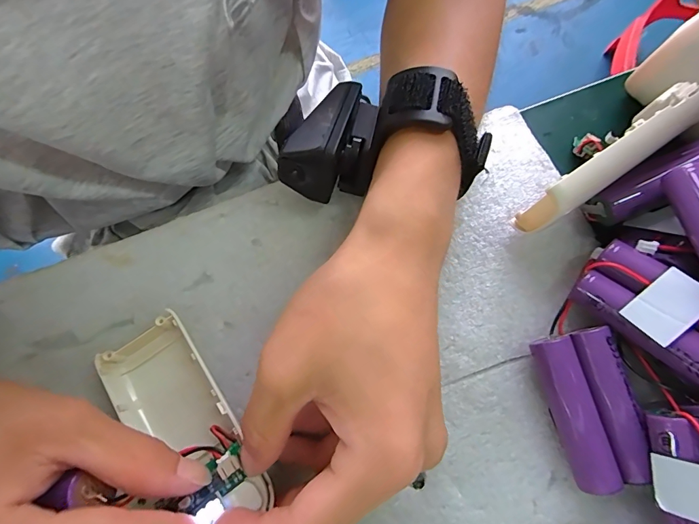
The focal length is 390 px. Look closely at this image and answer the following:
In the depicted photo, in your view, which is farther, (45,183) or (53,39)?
(45,183)

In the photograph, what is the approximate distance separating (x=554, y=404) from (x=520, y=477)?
0.04 meters

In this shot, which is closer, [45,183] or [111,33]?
[111,33]

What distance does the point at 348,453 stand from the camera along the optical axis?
0.407 feet

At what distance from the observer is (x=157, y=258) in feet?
0.69

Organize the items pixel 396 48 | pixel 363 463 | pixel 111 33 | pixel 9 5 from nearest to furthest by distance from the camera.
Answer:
pixel 363 463, pixel 9 5, pixel 111 33, pixel 396 48

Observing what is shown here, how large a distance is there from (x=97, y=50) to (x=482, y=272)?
0.716 ft

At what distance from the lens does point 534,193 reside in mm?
215

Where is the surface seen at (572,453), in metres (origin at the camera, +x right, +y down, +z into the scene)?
(0.101, 0.087, 0.175)

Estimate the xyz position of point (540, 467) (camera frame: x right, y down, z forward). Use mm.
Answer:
(89, 96, 180)

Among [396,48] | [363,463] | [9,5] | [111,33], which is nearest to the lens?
[363,463]

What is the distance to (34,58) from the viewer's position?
0.555ft

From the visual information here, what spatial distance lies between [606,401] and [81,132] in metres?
0.28

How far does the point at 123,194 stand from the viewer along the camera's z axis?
24.6 cm

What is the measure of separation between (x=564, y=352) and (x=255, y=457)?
0.14m

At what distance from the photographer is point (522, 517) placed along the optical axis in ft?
0.57

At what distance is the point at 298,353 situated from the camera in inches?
5.22

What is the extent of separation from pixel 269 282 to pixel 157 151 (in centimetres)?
11.0

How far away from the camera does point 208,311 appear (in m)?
0.20

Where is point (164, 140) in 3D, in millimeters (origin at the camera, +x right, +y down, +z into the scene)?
(-109, -72, 227)

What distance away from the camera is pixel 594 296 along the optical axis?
0.586 ft

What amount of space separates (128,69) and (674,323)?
277mm

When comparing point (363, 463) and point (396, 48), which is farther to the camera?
point (396, 48)
